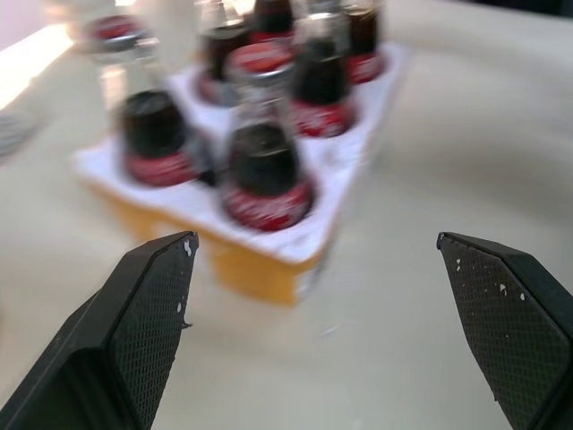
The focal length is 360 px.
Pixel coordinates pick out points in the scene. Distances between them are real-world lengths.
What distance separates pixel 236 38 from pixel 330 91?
0.081m

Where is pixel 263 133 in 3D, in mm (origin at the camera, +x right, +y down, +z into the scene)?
(-11, -43, 183)

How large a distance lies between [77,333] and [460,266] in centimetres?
8.8

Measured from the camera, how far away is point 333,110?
0.250 meters

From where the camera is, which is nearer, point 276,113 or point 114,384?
point 114,384

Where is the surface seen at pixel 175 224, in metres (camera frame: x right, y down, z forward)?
(-0.071, 0.005, 0.225)

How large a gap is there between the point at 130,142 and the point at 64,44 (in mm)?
440

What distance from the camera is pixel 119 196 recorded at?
23.3 cm

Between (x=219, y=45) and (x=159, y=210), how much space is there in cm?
13.0

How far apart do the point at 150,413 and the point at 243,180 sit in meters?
0.142

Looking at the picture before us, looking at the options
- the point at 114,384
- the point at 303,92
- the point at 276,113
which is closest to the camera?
the point at 114,384

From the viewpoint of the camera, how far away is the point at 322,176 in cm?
23.3

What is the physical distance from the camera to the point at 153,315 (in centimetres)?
7.1

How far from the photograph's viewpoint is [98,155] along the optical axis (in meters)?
0.237

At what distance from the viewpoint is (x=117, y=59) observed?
0.186 meters

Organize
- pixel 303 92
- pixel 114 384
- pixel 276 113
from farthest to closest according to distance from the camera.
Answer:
pixel 303 92
pixel 276 113
pixel 114 384

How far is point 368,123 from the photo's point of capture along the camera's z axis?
26.3cm

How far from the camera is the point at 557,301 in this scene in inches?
2.49

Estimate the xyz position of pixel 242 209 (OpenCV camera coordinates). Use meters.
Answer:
(-0.026, -0.004, 0.208)

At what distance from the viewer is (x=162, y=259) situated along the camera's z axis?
0.254ft

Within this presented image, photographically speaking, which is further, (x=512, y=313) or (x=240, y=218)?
(x=240, y=218)

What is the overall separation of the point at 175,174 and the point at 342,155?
11.2 centimetres
